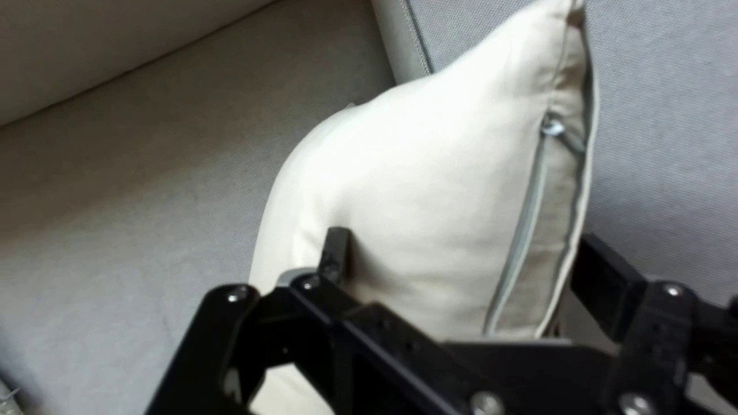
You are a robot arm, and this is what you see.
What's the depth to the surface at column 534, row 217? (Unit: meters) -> 0.134 m
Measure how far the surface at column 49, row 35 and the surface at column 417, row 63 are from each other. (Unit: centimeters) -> 32.0 cm
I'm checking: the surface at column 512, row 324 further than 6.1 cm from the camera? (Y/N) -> Y
